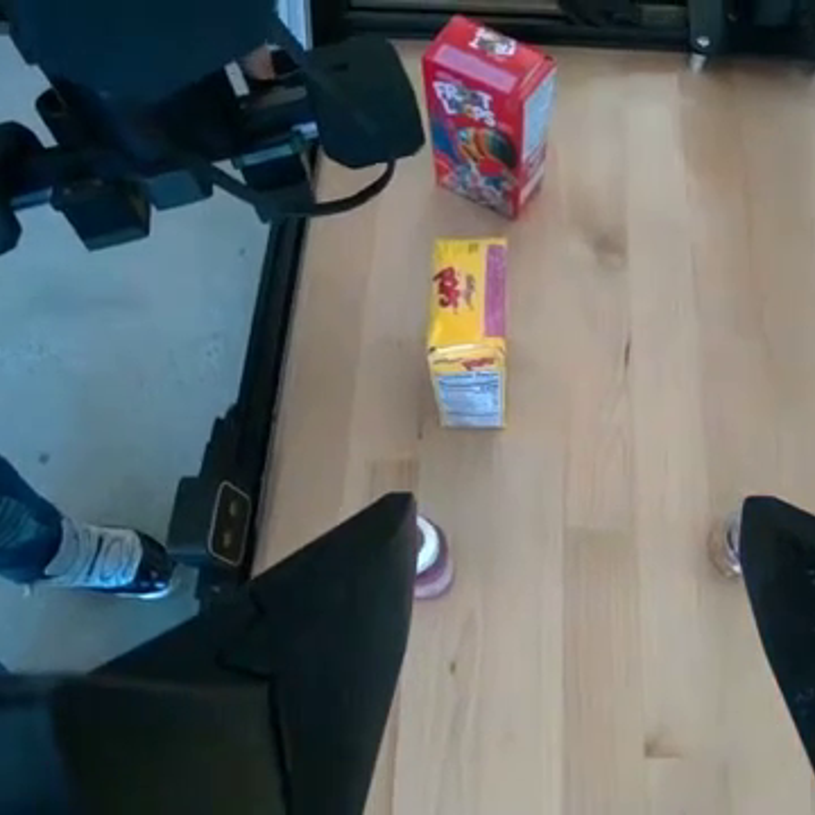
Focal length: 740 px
Input: How far apart are the fingertips and the red carton @ 487,75?
Options: 39.9 cm | 78.5 cm
Output: 39.9 cm
Input: Tell me the sideways offset of the yellow carton @ 467,279 relative to the end effector.
Options: 3.7 cm to the right | 3.7 cm to the left
Output: 3.7 cm to the left
Input: What's the approach-axis offset to the yellow carton @ 467,279 from the fingertips?
Options: 28.7 cm | 16.6 cm
Output: 28.7 cm
